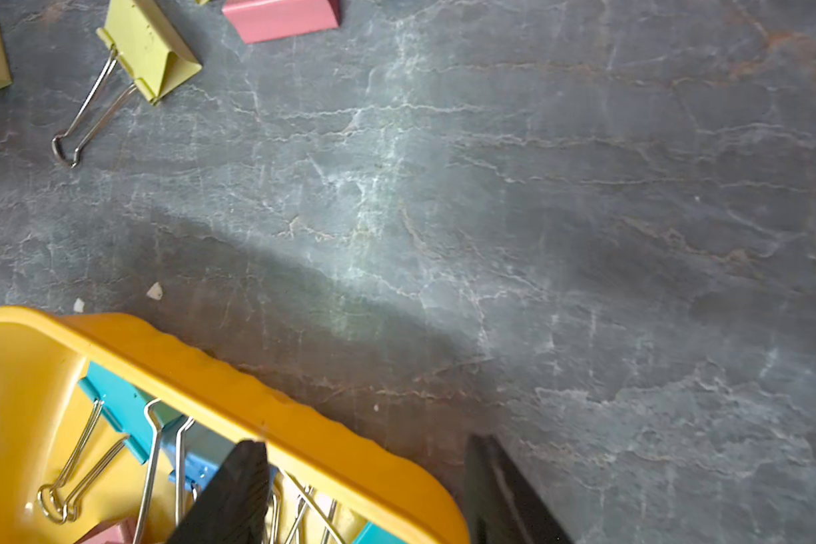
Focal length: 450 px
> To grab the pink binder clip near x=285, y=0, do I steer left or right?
Left.
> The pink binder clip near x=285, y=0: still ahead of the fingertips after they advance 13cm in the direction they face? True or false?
True.
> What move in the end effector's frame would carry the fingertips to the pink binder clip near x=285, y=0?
Left by 3.6cm, up by 7.7cm, forward by 16.4cm.
